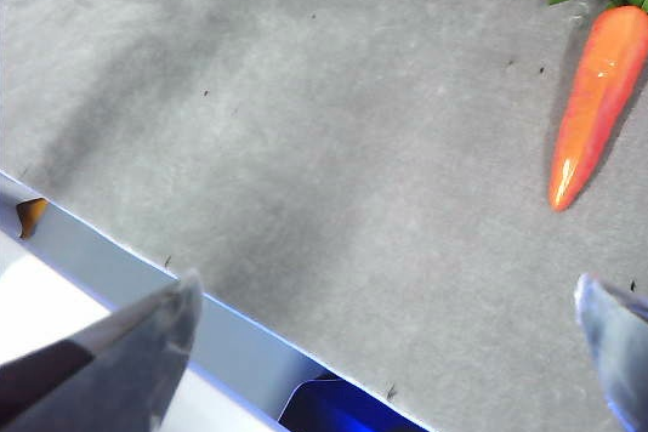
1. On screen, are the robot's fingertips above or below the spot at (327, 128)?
Below
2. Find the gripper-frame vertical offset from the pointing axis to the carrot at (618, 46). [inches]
1.1 inches up
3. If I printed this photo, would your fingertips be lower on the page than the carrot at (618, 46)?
Yes
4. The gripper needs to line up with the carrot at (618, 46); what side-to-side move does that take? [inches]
5.6 inches right
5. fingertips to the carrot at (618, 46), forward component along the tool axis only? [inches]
Approx. 9.5 inches
